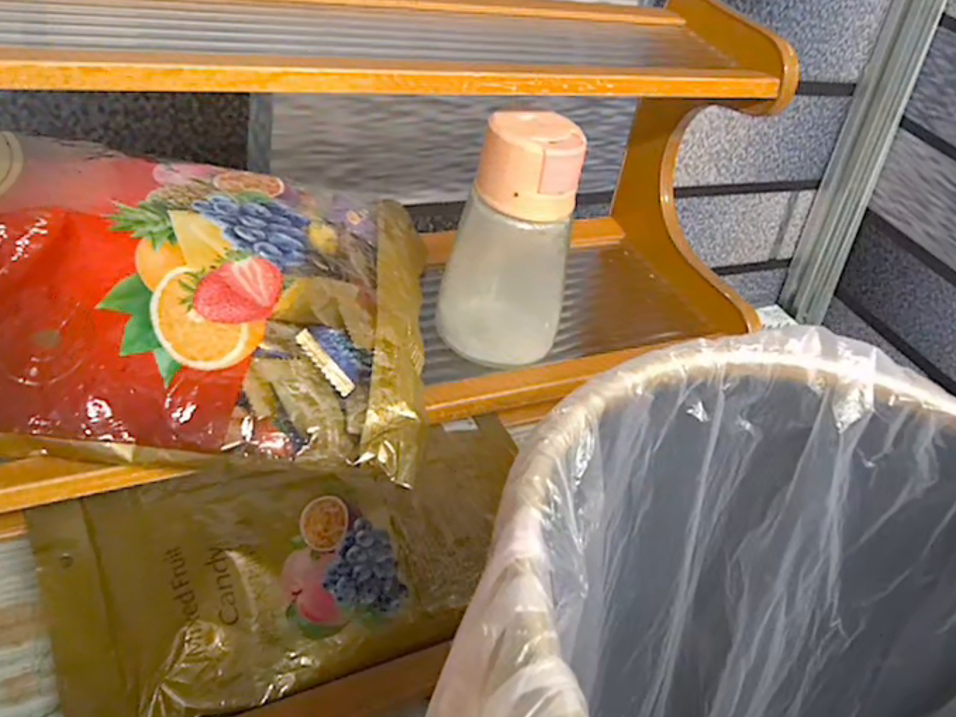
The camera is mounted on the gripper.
the pink-capped bottle at x=508, y=264 span:
12.1 centimetres
camera depth of the lid at x=537, y=147:
43.4 centimetres
grip width for the pink-capped bottle at x=508, y=264:
5.4 centimetres
distance camera to the pink-capped bottle at x=508, y=264:
46.2 centimetres
